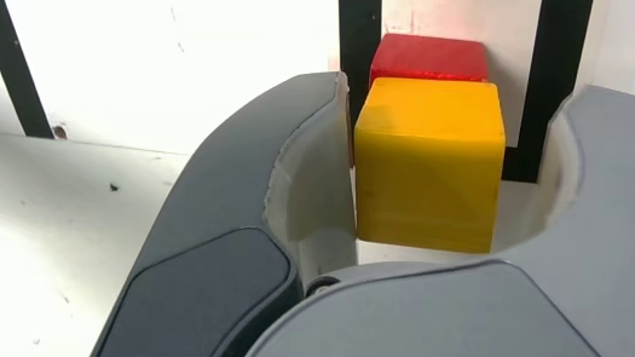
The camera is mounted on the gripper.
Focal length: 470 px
The yellow cube: how wide? Tell me briefly. Answer: Measured across, the yellow cube comes to 3.7 cm.
